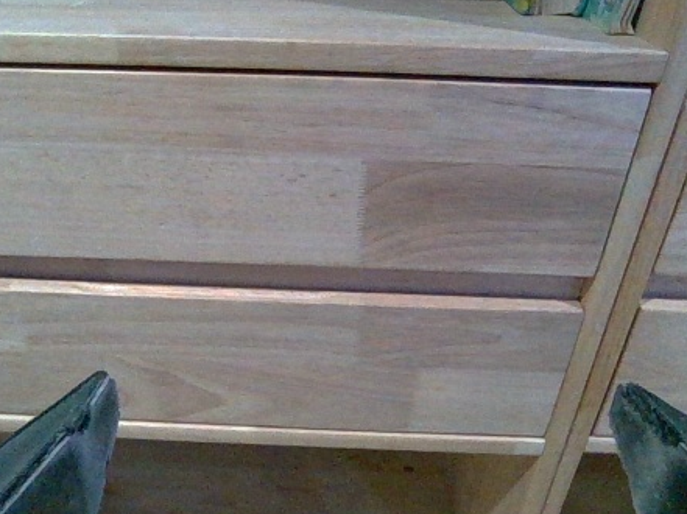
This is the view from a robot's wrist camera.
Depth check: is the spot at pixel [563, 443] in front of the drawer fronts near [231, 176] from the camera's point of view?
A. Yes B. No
B. No
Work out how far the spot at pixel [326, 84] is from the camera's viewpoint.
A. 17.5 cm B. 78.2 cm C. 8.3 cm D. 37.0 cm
D. 37.0 cm
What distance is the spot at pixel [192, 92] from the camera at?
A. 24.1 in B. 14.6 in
B. 14.6 in
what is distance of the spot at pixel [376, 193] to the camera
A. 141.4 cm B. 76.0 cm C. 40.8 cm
C. 40.8 cm
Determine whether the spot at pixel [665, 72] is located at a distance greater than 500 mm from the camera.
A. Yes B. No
B. No
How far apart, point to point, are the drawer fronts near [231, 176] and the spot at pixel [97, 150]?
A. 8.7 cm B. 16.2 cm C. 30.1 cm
A. 8.7 cm
